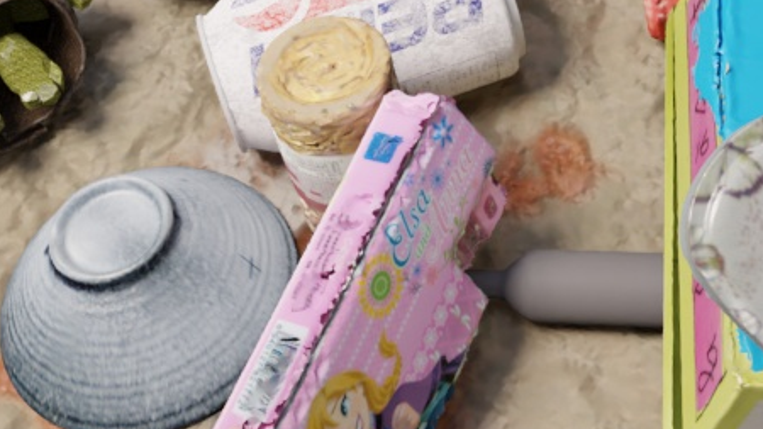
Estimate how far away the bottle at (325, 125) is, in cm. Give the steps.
Opposite edges: (322, 16), (322, 211)
Physical span ≈ 8.2 cm
Apparent span = 211 - 16 = 195 px
Focal length ≈ 1560 px
Depth = focal length × physical span / apparent span = 1560 × 8.2 / 195 = 65.6 cm
